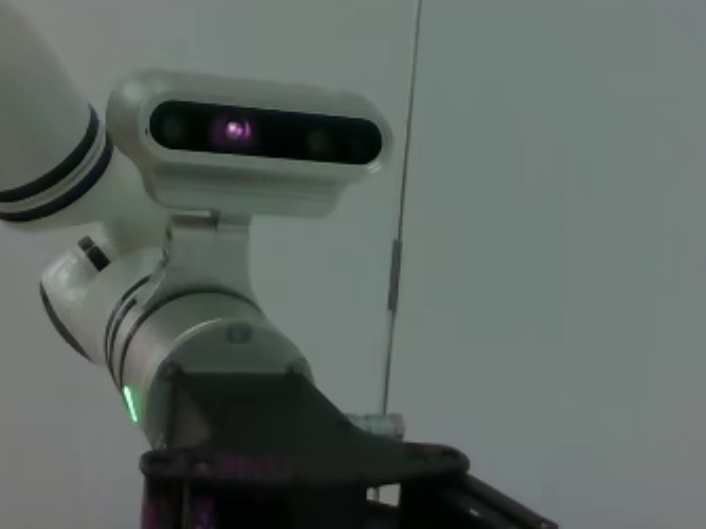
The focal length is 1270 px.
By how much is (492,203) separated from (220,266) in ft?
1.41

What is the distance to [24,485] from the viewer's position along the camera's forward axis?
0.88 meters

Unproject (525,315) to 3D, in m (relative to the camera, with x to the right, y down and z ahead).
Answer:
(0.119, 0.035, 0.874)

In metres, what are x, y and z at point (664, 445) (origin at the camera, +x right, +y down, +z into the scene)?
(0.219, 0.127, 0.891)

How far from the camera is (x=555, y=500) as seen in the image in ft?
2.93

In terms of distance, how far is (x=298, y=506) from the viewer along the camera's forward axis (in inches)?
13.23

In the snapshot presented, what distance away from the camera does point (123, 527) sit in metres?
0.88

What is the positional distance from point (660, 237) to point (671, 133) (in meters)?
0.07

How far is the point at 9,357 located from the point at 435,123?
32.5 centimetres

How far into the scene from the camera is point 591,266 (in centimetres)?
87.3

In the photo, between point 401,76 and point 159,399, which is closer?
point 159,399

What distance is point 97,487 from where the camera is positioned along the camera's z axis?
87.8 centimetres

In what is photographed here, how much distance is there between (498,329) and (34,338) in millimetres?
312

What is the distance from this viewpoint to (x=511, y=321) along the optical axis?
2.867 feet

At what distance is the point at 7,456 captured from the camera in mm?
874

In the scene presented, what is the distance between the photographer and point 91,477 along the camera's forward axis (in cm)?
87.7

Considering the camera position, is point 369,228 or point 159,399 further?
point 369,228

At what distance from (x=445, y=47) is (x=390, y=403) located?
24.6 cm

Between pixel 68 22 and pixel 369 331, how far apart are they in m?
0.28

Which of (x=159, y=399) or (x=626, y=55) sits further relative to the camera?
(x=626, y=55)

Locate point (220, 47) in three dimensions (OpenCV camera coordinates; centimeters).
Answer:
(-8.7, -14.3, 84.4)
